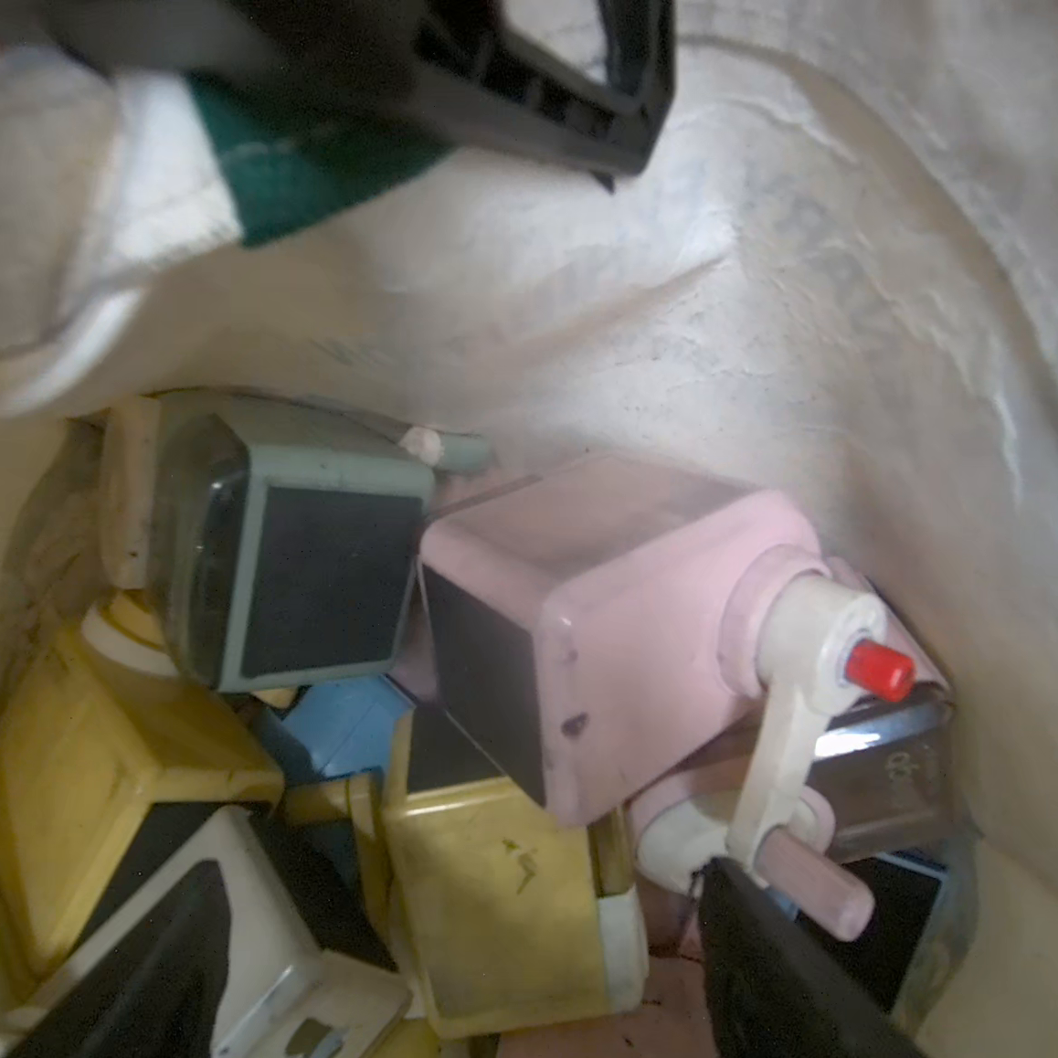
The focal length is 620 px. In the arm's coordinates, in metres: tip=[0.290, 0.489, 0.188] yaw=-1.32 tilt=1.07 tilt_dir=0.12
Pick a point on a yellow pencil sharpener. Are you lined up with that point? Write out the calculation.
Yellow pencil sharpener: pixel (491, 894)
Going straight down, the gripper lands at: (385, 936)
Gap right in the picture ~ 0.023 m
Gap up in the picture ~ 0.009 m
Picture right, in the arm's axes = (cos(yaw), sin(yaw)) = (cos(-1.32), sin(-1.32)) = (0.248, -0.969)
Picture up, in the arm's axes = (-sin(yaw), cos(yaw)) = (0.969, 0.248)
Move = gap right * picture right + gap up * picture up = 0.023 * (0.248, -0.969) + 0.009 * (0.969, 0.248) = (0.014, -0.020) m
Target = tip + move = (0.290, 0.489) + (0.014, -0.020) = (0.304, 0.469) m
Length of the move = sqrt(0.014**2 + (-0.020)**2) = 0.024 m
Lined up (within 0.02 m)? 0.024 >= 0.02, so no
